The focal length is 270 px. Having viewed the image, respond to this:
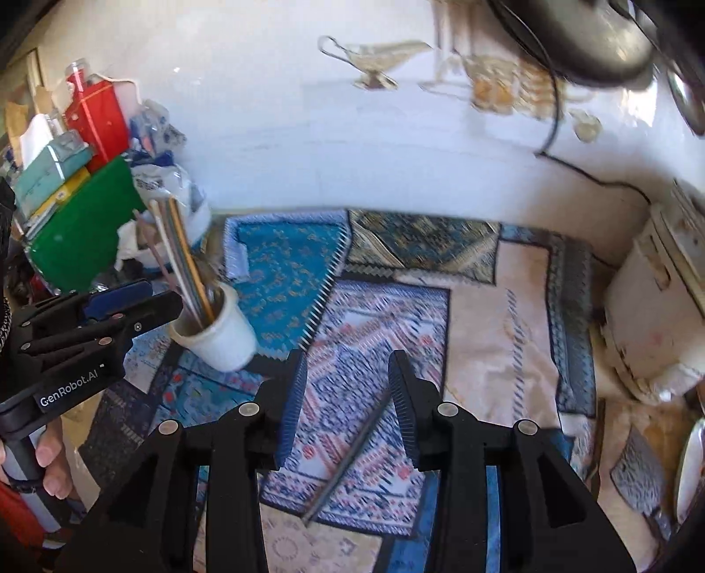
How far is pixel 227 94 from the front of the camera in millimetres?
304

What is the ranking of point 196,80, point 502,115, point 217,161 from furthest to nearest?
1. point 217,161
2. point 196,80
3. point 502,115

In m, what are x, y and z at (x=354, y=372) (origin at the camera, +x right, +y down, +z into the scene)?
(0.012, 0.098, 0.318)

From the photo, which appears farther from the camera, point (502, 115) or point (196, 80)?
point (196, 80)

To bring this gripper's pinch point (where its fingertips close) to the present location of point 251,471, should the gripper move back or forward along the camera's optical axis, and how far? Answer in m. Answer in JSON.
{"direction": "back", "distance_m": 0.072}

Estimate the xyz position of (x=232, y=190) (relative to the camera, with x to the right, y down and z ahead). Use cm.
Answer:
(-21.2, -19.1, 46.0)

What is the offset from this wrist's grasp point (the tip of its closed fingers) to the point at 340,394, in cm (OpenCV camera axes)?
(-0.6, 8.4, 17.3)

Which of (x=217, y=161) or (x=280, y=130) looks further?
(x=217, y=161)

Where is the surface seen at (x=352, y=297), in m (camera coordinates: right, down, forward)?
(0.011, 0.009, 0.387)

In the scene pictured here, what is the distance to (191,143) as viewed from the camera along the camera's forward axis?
38.8 cm

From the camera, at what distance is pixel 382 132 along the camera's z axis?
313mm

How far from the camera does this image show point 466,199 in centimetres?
35.2

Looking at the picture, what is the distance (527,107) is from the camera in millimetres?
215

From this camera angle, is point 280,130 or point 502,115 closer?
point 502,115

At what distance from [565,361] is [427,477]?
24.6 cm

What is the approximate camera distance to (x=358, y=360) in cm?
32.8

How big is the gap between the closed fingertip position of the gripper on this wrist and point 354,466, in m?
0.192

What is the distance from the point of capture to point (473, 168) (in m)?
0.311

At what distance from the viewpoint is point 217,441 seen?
62 millimetres

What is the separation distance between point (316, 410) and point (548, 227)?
0.425 m

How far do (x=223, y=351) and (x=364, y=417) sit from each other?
181mm

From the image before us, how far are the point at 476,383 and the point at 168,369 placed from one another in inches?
16.95

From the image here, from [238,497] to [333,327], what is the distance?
31.5 cm

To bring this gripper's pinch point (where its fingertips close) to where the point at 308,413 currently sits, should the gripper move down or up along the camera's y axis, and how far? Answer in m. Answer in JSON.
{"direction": "down", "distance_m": 0.105}

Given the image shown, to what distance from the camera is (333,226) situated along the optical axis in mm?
452

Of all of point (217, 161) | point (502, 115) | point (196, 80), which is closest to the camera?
point (502, 115)

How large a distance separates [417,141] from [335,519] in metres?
0.458
